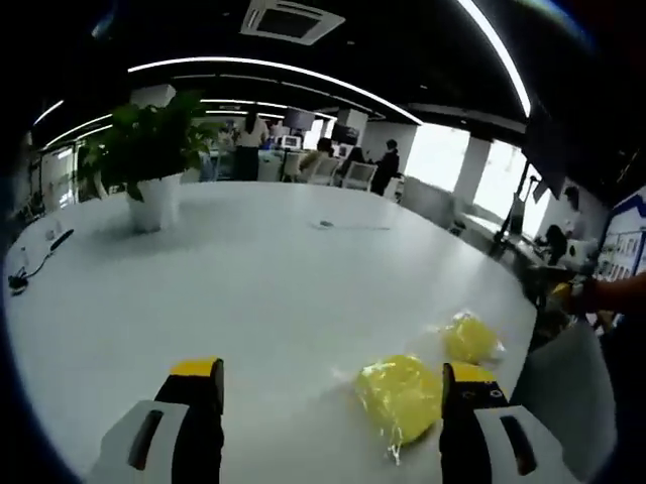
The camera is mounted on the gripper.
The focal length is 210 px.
For the surface at (x=314, y=429) versus the surface at (x=296, y=175), closer to the camera is the surface at (x=314, y=429).
The surface at (x=354, y=348) sits 25.1 cm from the camera.
Taking depth into account, the surface at (x=354, y=348) and the surface at (x=314, y=429) are 11.8 cm apart.
The surface at (x=165, y=250) appears at a camera distance of 31.7 cm.
Looking at the surface at (x=188, y=180) and the surface at (x=293, y=368), the camera sits closer to the surface at (x=293, y=368).
The camera sees the surface at (x=236, y=298) at a depth of 27.4 cm.
